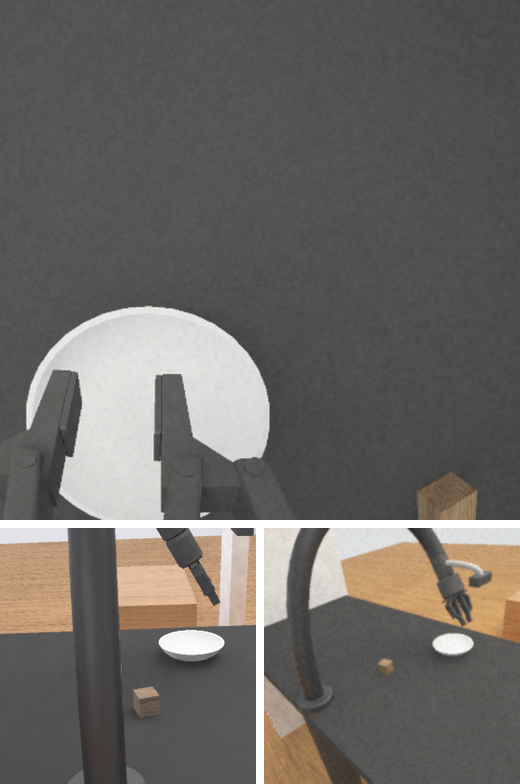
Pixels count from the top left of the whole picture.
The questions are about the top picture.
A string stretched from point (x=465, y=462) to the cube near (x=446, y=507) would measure 4.8 centimeters.
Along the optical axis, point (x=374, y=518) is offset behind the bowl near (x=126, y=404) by 4.5 centimeters.
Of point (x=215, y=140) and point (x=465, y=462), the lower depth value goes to point (x=215, y=140).
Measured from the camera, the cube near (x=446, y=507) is 22.6 centimeters away.
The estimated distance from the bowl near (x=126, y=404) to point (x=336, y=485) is 13.8 centimeters.
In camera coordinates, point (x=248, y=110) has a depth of 21.8 centimeters.
